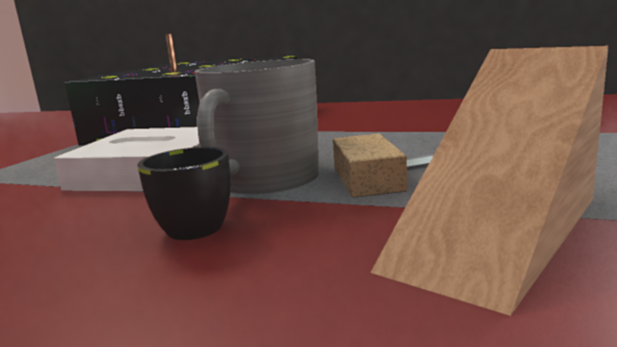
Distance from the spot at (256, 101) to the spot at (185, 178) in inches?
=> 3.4 in
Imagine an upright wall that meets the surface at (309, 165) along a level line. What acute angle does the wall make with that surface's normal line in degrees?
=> 87 deg
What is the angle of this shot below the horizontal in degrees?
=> 17 deg
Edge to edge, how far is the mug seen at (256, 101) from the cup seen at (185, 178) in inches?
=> 0.2 in
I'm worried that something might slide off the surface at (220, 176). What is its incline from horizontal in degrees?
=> 88 deg
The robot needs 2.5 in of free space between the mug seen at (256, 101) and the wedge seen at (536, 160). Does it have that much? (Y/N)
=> Y
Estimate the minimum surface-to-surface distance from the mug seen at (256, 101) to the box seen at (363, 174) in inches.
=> 0.5 in
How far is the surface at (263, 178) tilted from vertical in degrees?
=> 3 deg
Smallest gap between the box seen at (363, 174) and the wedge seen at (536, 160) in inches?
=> 1.5 in
